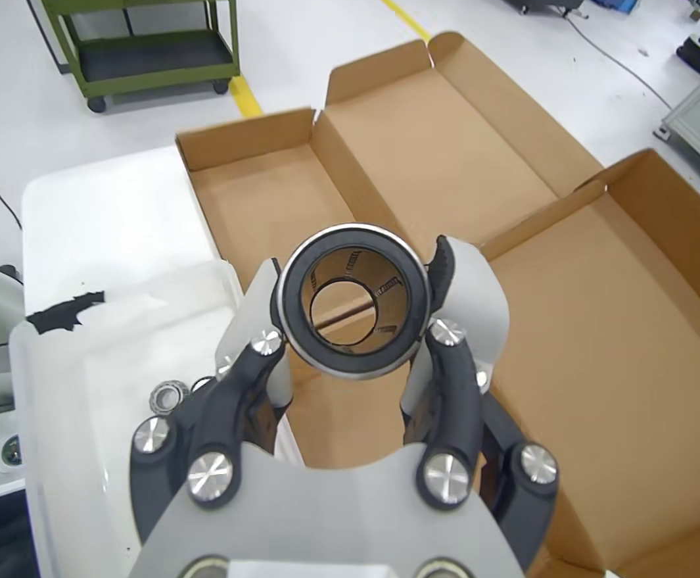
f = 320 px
distant one of the spot at (125, 405), the sleeve at (354, 362)	spot at (125, 405)
the spot at (366, 4) distance to camera (mm)	1938
distance from camera to the spot at (104, 0) (mm)	865
depth to the spot at (240, 82) (mm)	1381
the spot at (14, 489) camera depth (mm)	448
